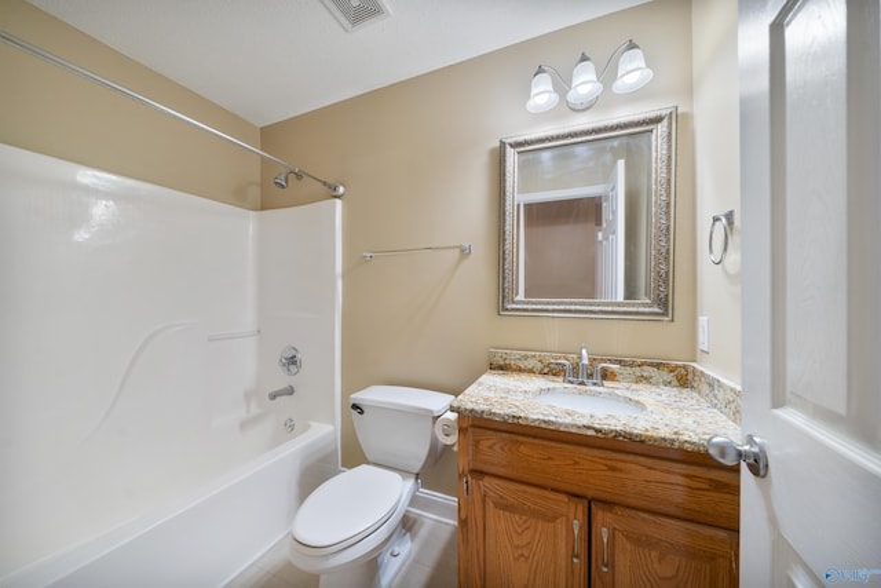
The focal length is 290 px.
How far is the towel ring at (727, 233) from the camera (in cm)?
92.9
